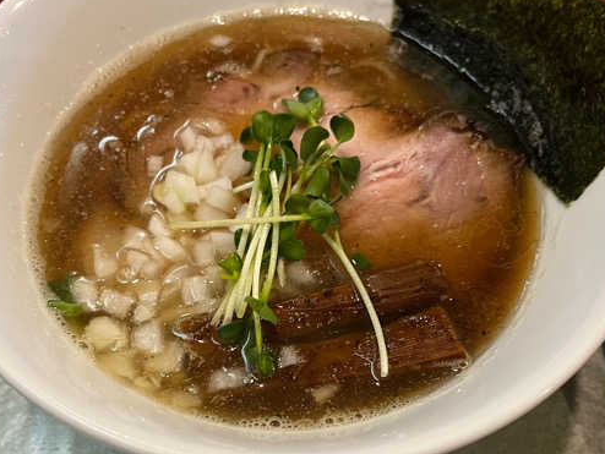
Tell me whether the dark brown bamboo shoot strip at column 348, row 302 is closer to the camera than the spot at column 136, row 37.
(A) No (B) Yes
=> B
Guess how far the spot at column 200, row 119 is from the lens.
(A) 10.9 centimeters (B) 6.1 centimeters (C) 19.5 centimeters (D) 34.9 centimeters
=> D
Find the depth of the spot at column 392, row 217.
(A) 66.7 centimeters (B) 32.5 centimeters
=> B
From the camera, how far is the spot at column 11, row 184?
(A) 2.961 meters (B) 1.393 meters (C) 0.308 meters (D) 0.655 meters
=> C
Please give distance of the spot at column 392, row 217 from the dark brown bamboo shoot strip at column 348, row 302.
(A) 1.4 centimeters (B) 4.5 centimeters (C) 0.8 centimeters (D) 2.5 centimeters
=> B
